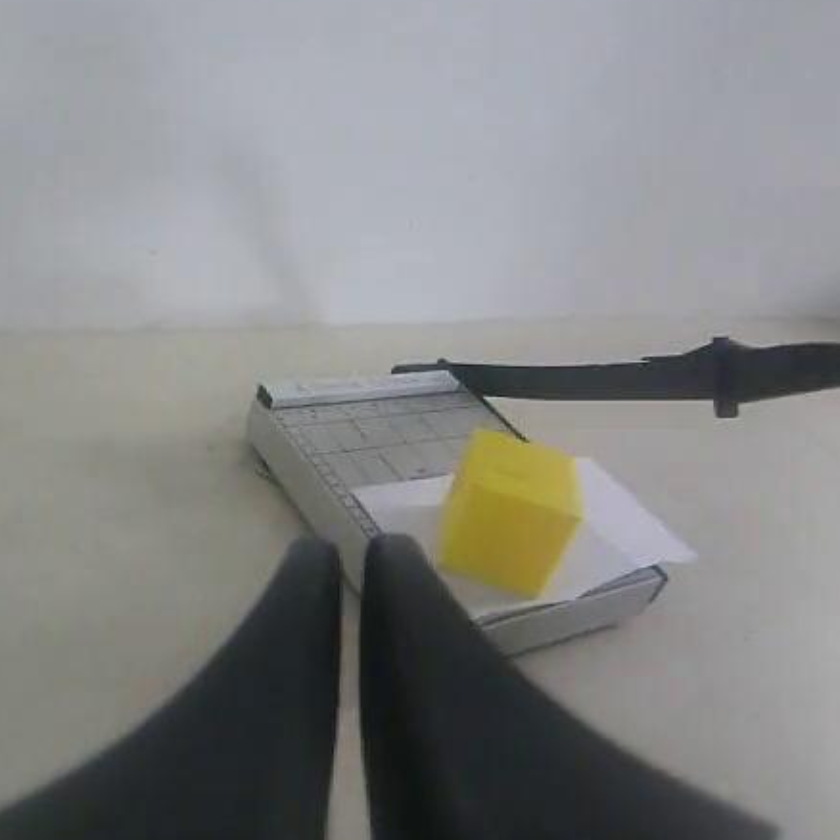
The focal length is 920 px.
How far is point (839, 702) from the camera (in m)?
0.580
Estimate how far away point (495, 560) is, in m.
0.508
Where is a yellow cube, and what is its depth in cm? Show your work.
Position in the image: (511, 516)
Edges: (489, 582), (536, 445)
Span in the image = √((536 - 489)² + (582 - 445)²) = 145 px
True span ≈ 8.3 cm
Depth = focal length · true span / span in the image = 920 · 8.3 / 145 = 52.7 cm
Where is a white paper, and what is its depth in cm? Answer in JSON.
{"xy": [622, 537], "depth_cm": 58.8}
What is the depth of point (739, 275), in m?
1.059
